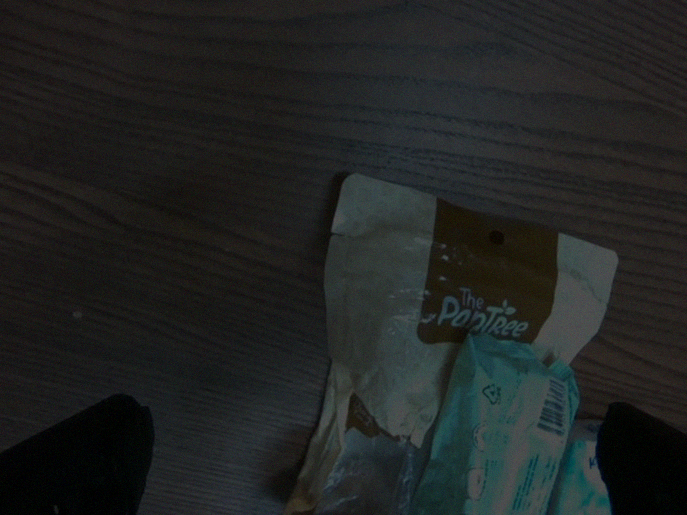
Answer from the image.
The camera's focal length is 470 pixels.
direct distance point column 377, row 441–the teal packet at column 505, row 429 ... 0.062m
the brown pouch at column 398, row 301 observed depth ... 0.194m
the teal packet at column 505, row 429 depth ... 0.198m
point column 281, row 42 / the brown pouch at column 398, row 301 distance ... 0.124m
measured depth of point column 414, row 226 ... 0.200m
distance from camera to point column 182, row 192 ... 0.215m
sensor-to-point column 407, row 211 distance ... 0.202m
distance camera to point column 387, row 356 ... 0.195m
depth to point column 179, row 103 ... 0.207m
